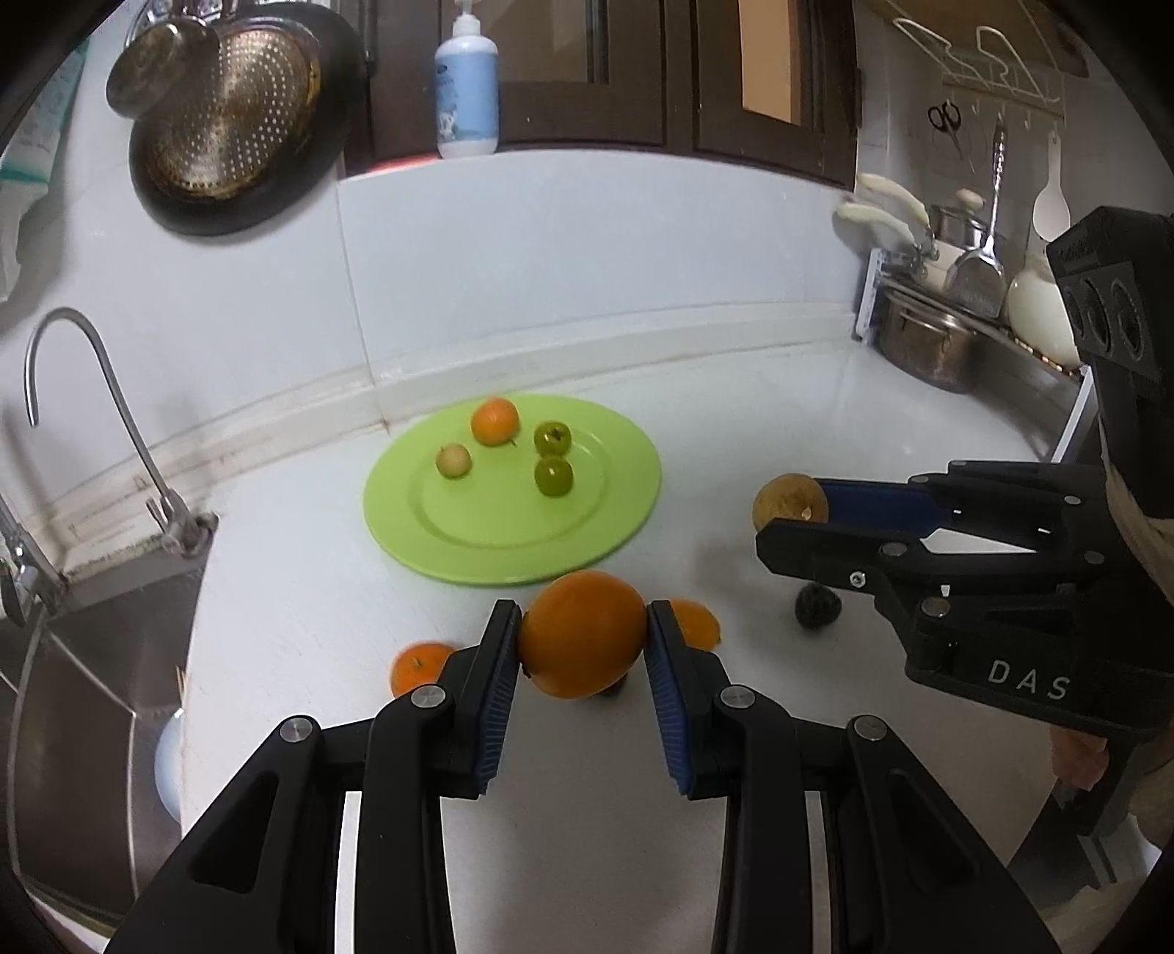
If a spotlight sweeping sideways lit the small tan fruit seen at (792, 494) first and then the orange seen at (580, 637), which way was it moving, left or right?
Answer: left
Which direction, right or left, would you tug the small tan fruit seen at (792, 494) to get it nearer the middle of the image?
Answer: left
